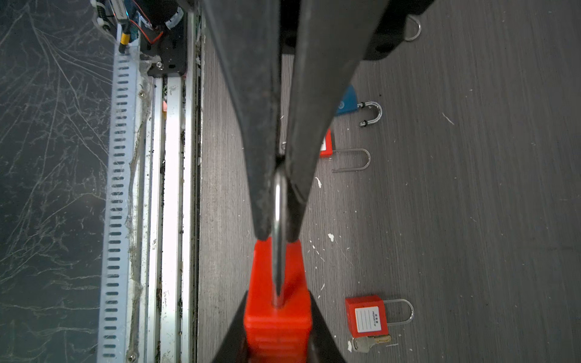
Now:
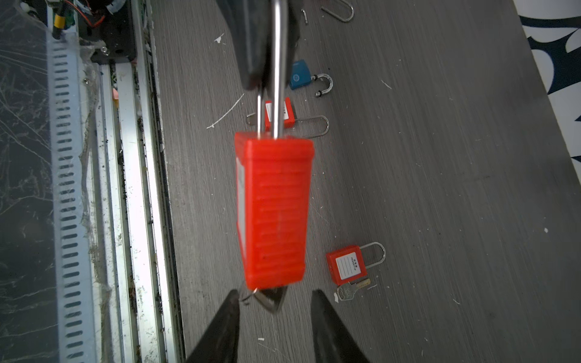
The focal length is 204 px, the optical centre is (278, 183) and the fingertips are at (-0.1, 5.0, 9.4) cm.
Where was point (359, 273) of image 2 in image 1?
[378, 330]
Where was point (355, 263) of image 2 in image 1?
[376, 319]
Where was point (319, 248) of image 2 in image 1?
[339, 291]
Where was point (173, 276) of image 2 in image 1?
[195, 285]
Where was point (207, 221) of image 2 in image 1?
[231, 241]
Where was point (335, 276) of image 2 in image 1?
[351, 327]
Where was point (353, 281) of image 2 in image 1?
[371, 336]
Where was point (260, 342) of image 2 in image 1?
out of view
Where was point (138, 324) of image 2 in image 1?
[161, 323]
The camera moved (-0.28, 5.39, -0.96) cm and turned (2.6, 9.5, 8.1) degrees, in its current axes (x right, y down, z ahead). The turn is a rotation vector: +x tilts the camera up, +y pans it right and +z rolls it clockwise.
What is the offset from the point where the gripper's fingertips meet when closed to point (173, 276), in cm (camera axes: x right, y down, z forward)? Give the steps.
In image 1: (195, 285)
Lens distortion: small
With the camera's turn undone = (195, 285) rotated by (-2.6, -9.5, -8.1) degrees = (168, 320)
Disparity in y = 320 - 276 = 44 px
Pixels from centre = 320 - 183 = 137 px
Depth = (focal length * move down - pixels from centre * move ahead) / disparity = (204 * 5.39 - 137 * (-0.96)) / 44 = (1099.56 - (-131.52)) / 44 = 1231.08 / 44 = 28.0 cm
Right of the camera ≈ -14.4 cm
Down from the camera ≈ 12.1 cm
Offset = (right, down, depth) - fingertips = (-14.4, 12.1, 28.0) - (-0.1, 5.0, 9.4) = (-14.3, 7.1, 18.6) cm
Between the fingers? no
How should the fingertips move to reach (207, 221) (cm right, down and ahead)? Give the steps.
In image 1: (231, 241)
Lens distortion: small
With the camera's turn undone = (231, 241) rotated by (-2.6, -9.5, -8.1) degrees = (203, 263)
Disparity in y = 263 - 221 = 42 px
Pixels from centre = 263 - 183 = 80 px
Depth = (focal length * move down - pixels from centre * move ahead) / disparity = (204 * 5.39 - 80 * (-0.96)) / 42 = (1099.56 - (-76.8)) / 42 = 1176.36 / 42 = 28.0 cm
Right of the camera ≈ -9.8 cm
Down from the camera ≈ 4.9 cm
Offset = (right, down, depth) - fingertips = (-9.8, 4.9, 28.0) - (-0.1, 5.0, 9.4) = (-9.7, -0.1, 18.6) cm
Between the fingers? no
